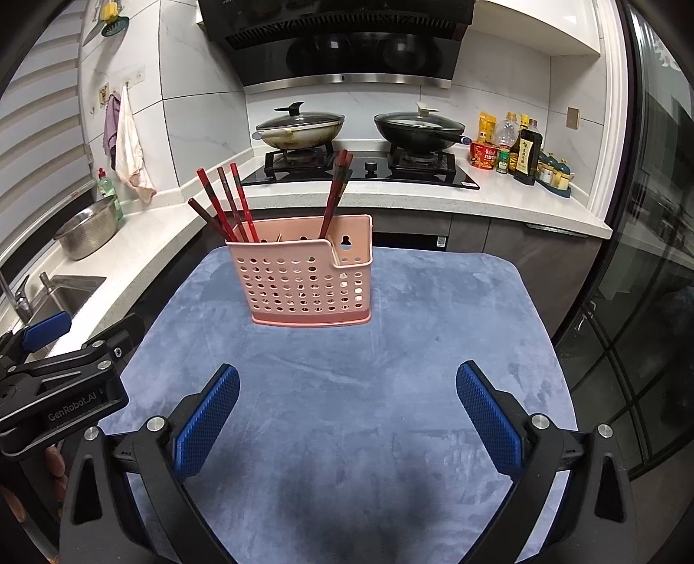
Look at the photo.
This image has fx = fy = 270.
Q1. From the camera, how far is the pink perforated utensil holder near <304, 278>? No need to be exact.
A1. Estimated at 34 cm.

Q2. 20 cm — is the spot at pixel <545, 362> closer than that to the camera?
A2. No.

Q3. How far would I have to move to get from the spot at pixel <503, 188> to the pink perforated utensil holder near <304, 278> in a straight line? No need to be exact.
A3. Close to 77 cm.

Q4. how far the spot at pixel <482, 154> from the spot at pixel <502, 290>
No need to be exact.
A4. 75 cm

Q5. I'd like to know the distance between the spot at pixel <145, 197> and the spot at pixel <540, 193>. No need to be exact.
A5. About 139 cm apart.

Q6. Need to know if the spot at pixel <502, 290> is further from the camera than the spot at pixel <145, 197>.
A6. No.

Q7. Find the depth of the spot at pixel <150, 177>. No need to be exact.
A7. It's about 64 cm away.

